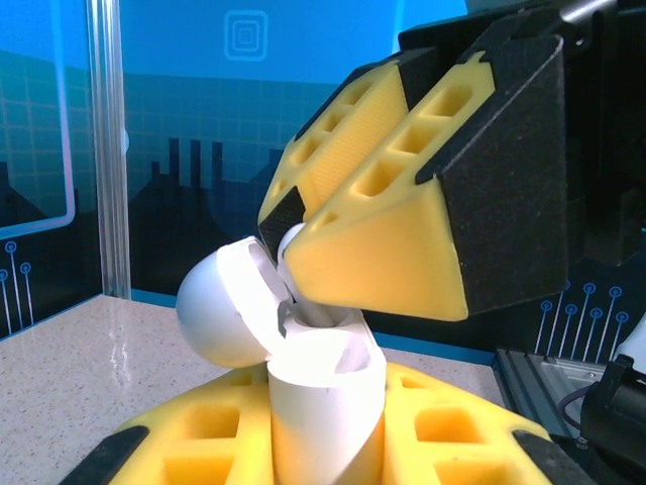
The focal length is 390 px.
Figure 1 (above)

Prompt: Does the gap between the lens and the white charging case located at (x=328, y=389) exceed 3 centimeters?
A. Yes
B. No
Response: A

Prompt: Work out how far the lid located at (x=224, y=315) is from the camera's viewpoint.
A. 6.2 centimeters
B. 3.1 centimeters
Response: A

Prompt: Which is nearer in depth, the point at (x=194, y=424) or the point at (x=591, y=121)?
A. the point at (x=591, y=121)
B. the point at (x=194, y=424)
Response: B

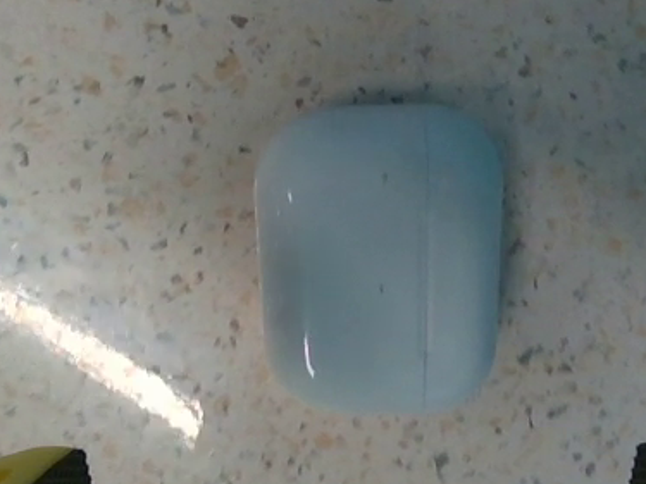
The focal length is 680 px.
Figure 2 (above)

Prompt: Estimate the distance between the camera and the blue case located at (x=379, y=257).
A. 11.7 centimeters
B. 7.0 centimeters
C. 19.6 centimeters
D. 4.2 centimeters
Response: A

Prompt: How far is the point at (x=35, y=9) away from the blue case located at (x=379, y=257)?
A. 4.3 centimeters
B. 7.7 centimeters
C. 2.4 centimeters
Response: B

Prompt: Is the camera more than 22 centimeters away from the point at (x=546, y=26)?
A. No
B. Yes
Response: A

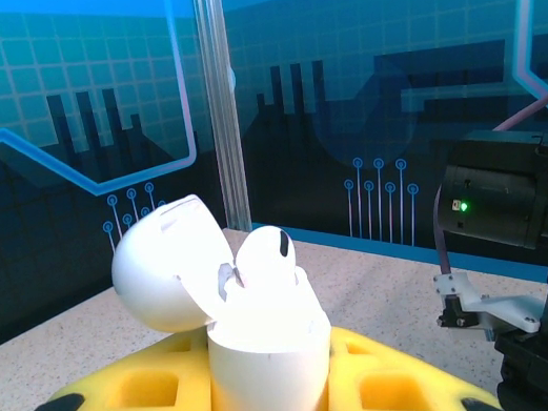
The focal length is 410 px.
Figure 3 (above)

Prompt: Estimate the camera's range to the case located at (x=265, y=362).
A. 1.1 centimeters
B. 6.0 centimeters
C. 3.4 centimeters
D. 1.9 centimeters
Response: B

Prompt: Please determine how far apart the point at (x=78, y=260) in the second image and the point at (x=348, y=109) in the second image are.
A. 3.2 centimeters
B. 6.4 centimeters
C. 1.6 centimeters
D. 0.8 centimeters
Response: B

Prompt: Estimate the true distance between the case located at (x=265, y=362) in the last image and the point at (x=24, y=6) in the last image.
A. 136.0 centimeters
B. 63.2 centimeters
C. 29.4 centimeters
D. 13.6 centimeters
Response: B

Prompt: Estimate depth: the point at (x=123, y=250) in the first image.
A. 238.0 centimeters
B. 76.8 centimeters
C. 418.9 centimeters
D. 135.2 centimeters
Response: B

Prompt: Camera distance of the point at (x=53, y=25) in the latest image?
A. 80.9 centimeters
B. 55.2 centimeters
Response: B

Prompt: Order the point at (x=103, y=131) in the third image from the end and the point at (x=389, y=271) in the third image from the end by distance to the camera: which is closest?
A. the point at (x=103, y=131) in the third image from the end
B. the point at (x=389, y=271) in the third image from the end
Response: B

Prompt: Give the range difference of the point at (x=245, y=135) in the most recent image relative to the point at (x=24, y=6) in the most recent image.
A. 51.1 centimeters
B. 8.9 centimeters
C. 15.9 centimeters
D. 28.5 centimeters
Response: D

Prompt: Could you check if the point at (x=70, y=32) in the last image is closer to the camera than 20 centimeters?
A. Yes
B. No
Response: B

